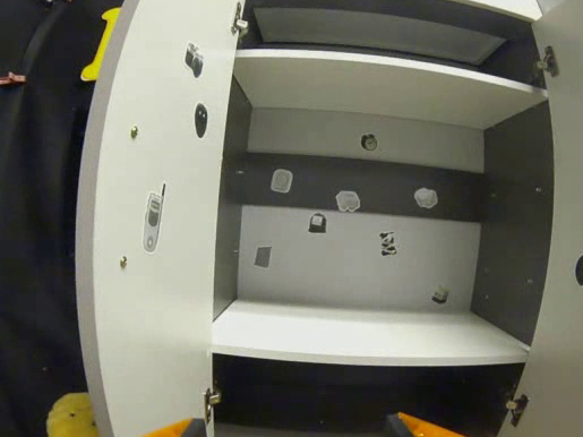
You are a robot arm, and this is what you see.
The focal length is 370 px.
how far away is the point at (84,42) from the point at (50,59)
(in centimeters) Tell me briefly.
Straight line: 11.5 centimetres.

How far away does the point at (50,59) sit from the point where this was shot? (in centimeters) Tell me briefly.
79.2 centimetres or so.

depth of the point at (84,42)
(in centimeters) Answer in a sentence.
I'd say 82.1 centimetres.

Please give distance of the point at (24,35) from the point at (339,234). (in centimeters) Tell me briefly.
Just about 114.1 centimetres.

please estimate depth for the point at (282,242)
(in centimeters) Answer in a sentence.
I'd say 69.9 centimetres.

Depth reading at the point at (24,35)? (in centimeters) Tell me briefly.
Close to 74.0 centimetres.

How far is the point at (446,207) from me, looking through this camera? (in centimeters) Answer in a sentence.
It's 68.5 centimetres away.

